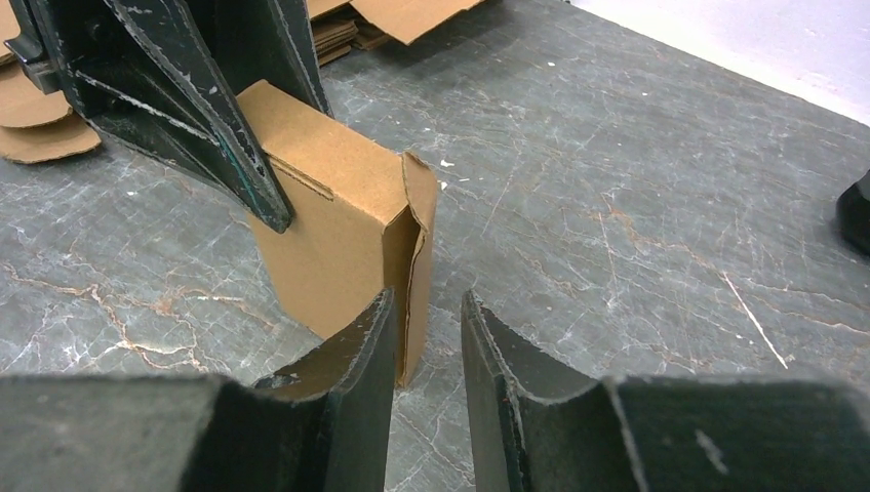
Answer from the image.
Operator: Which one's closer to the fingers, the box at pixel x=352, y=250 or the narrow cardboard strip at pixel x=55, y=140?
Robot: Given the box at pixel x=352, y=250 and the narrow cardboard strip at pixel x=55, y=140, the closer one to the gripper is the box.
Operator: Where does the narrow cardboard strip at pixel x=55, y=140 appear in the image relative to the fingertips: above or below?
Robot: The narrow cardboard strip at pixel x=55, y=140 appears above the fingertips in the image.
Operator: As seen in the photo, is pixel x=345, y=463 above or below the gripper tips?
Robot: Pixel x=345, y=463 appears below the gripper tips in the photo.
